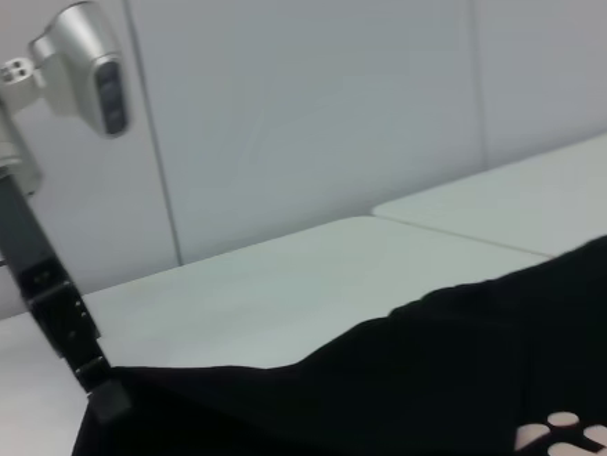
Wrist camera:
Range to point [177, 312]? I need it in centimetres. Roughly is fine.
roughly 68 centimetres
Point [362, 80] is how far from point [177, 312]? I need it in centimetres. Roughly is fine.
roughly 35 centimetres
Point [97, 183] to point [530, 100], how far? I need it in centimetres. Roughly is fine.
roughly 52 centimetres
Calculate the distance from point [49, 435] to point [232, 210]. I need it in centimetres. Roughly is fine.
roughly 38 centimetres
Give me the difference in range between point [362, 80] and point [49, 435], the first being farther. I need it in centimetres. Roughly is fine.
roughly 39 centimetres
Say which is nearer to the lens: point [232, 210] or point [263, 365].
point [263, 365]
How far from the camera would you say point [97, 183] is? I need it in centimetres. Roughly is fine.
roughly 78 centimetres
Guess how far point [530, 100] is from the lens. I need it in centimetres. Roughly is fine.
roughly 100 centimetres
